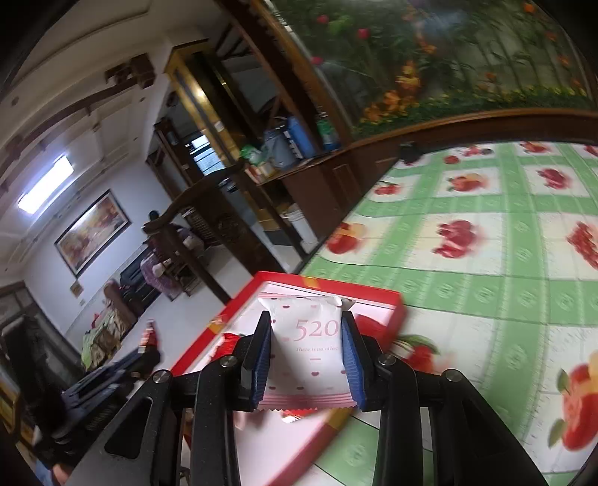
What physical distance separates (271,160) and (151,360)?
5.891 ft

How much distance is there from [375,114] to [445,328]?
1.418 meters

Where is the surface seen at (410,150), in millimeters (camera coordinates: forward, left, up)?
(560, -303, 308)

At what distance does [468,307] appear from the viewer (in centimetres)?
19.1

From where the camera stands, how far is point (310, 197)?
173.2 centimetres

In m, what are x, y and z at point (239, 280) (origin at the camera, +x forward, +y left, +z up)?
(2.478, 0.735, -0.257)

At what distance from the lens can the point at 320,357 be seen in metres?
0.101

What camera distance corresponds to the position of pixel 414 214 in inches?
14.83

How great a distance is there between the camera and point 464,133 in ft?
2.828

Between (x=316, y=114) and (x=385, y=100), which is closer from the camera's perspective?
(x=385, y=100)

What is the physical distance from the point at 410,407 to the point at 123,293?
16.039 feet

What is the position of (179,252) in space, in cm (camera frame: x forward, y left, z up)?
(59.9, 36.5, 1.3)

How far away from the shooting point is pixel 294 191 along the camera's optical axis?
1803 mm

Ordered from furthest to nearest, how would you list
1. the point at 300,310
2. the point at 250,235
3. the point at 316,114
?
the point at 316,114, the point at 250,235, the point at 300,310

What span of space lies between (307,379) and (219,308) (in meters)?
2.305

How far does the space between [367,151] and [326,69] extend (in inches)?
25.11

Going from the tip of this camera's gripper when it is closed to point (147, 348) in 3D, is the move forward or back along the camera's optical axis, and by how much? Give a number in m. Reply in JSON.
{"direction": "forward", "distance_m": 0.036}

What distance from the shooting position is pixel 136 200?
388.4 cm

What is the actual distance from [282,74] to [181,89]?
51.70 inches

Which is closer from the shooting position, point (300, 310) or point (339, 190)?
point (300, 310)

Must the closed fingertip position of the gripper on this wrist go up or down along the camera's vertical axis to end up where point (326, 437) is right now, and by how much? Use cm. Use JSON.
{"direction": "down", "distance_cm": 11.2}

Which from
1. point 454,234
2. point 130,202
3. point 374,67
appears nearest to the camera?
point 454,234

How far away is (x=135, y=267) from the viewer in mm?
3670

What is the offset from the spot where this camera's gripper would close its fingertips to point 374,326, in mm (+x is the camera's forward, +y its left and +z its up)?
(94, -70, -35)

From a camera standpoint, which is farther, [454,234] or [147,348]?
[454,234]

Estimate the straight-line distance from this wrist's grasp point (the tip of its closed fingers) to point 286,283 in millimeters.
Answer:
235

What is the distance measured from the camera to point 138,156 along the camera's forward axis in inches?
149.89
